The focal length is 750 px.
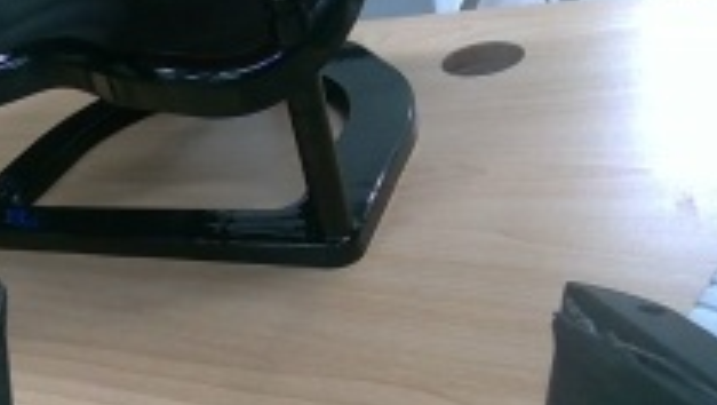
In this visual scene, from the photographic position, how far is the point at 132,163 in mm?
471

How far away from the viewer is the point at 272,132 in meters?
0.47

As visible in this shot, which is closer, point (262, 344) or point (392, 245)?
point (262, 344)

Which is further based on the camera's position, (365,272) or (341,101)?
(341,101)

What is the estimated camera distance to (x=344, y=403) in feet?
0.91

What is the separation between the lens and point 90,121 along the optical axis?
0.52 m

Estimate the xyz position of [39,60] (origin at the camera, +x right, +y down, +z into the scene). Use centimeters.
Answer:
(-14.7, -6.7, 33.2)

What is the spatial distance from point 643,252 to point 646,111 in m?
0.12

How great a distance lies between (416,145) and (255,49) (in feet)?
0.49

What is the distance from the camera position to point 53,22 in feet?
1.18

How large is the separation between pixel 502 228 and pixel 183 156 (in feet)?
0.69

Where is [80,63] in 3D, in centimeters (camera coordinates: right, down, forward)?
(-12.3, -6.2, 32.2)

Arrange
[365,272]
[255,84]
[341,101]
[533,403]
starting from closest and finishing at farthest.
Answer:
[533,403] → [255,84] → [365,272] → [341,101]

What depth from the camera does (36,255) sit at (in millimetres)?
400

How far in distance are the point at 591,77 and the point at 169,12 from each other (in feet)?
0.80

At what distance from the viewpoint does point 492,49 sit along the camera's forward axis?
1.671 feet

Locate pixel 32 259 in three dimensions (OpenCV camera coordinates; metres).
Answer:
(-0.184, 0.031, 0.398)

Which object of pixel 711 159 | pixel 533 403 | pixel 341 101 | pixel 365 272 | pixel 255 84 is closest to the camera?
pixel 533 403

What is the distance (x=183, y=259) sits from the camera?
37.1cm

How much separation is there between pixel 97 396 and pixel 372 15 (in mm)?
1669

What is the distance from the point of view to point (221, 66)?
0.972 feet

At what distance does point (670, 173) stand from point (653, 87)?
0.08 m

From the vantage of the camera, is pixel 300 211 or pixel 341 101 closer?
pixel 300 211
